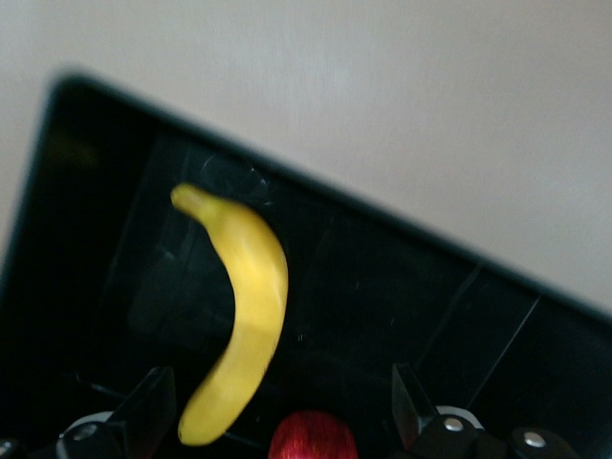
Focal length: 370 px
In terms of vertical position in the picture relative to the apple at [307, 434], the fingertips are further up.
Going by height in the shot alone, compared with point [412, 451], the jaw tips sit higher.
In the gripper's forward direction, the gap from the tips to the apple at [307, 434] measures 3.5 inches.
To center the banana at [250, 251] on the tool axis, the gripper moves 1.1 inches to the left and 1.8 inches up.
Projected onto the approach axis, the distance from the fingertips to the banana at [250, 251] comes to 2.9 inches.
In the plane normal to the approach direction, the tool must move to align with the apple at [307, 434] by 0.4 inches to the right and 3.5 inches down.
